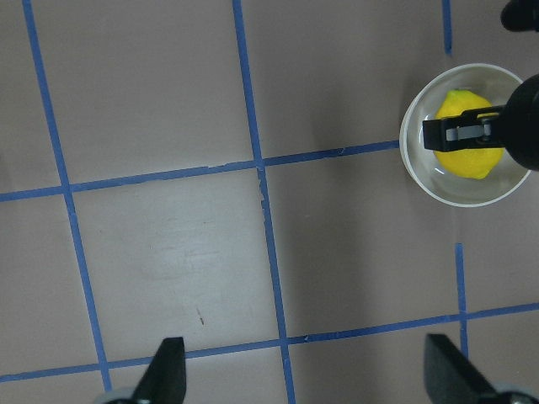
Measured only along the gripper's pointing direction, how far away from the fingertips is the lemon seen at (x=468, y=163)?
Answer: 272 millimeters
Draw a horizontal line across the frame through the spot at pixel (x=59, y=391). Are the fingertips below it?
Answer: no
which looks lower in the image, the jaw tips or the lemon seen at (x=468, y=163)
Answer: the jaw tips
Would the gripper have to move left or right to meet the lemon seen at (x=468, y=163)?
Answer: right
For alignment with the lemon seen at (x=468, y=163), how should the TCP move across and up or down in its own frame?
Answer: right: 198 millimeters, up: 70 millimeters
